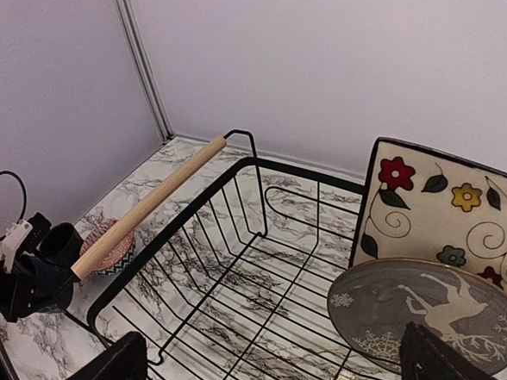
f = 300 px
Q: Does reaching the round grey plate at (432, 314) mean moving the hand left or right? Answer in JSON.
A: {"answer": "right"}
Q: How far to the left or right of where the gripper is pointing is the square cream floral plate at (457, 211)? Answer in centimetres. Answer in JSON. Positive means right.
A: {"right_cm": 19.9}
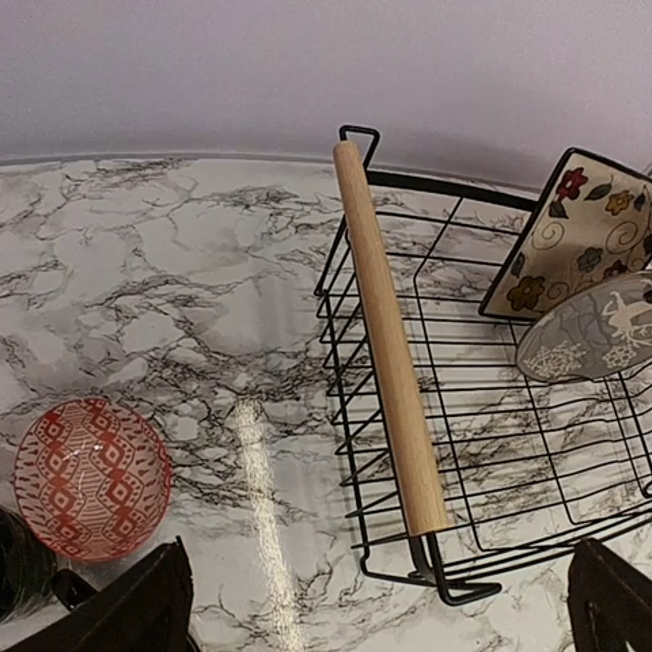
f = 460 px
Q: Does reaching the bowl at (93, 478) mean moving the hand left or right? Answer in JSON.
A: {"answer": "left"}
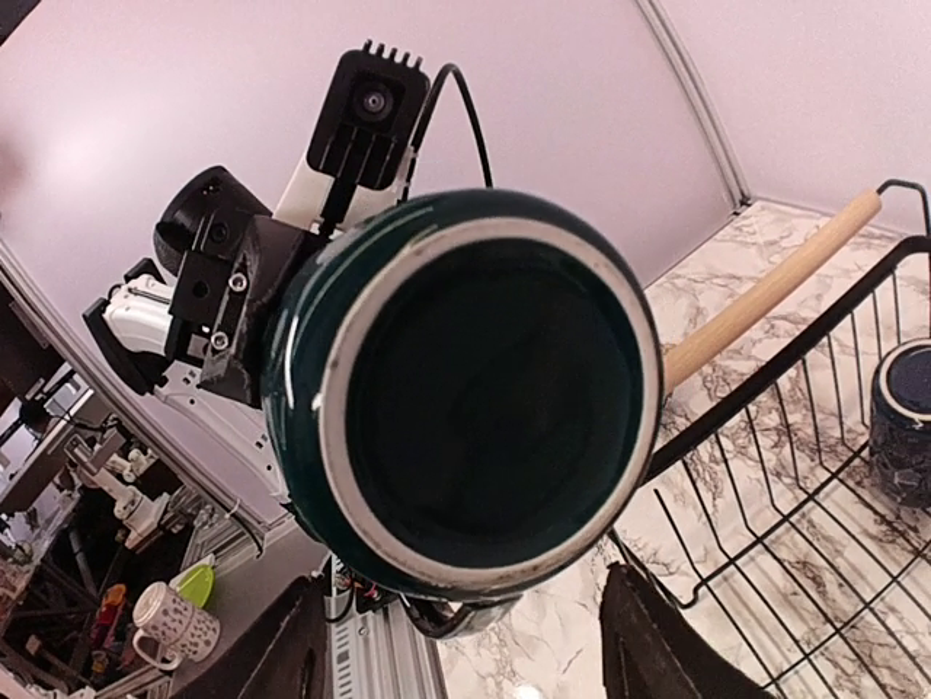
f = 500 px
Q: Does reaching the wooden handle at (771, 293) mean moving the hand left or right? Answer in JSON.
A: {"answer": "right"}
